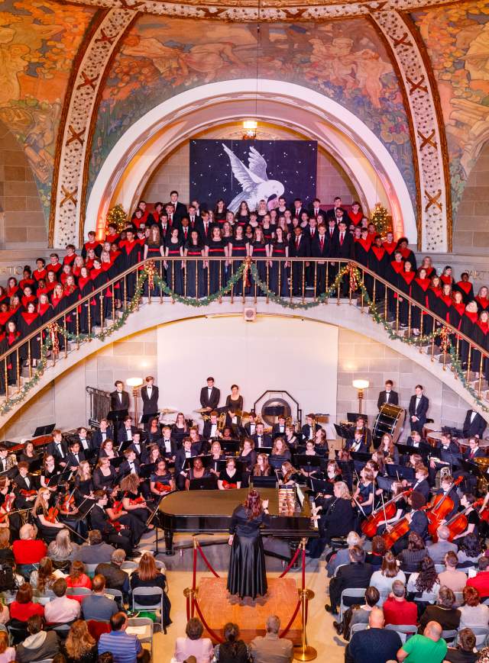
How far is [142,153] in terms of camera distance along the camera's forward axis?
19.8m

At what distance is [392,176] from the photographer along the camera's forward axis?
690 inches

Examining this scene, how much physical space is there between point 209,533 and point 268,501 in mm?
1721

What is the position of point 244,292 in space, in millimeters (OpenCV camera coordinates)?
(8, -776, 15750)

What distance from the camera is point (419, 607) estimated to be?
29.0 ft

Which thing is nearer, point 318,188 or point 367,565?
point 367,565

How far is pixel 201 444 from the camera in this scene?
13.7 meters

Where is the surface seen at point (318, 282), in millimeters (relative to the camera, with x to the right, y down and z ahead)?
(1483, -974, 15742)

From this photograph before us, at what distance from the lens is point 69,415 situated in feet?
58.3

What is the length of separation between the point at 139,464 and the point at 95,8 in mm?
8326

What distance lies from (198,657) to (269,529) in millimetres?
2704

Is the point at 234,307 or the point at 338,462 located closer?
the point at 338,462

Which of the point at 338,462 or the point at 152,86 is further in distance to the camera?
the point at 152,86

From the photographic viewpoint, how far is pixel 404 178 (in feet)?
57.3

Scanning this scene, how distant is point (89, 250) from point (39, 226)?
8.45 ft

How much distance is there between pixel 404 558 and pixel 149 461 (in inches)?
202

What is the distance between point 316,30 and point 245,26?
1390mm

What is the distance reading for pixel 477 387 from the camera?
545 inches

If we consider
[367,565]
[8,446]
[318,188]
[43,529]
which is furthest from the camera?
[318,188]

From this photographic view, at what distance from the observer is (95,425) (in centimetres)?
1617

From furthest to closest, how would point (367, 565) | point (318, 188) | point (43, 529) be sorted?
point (318, 188), point (43, 529), point (367, 565)

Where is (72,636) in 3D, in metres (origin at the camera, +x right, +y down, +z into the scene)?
(-1.66, 2.95, 7.64)

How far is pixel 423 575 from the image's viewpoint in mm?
8953
